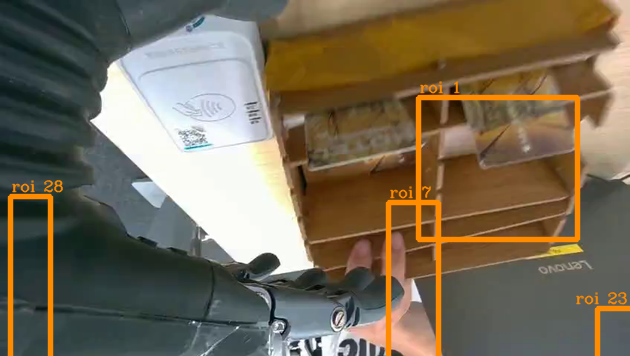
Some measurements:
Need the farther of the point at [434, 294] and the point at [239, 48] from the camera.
The point at [434, 294].

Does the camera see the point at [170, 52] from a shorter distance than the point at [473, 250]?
Yes.

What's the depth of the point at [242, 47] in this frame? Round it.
16 cm.

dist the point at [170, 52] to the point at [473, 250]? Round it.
26 cm.

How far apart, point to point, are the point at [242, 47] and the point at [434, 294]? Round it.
35 cm.

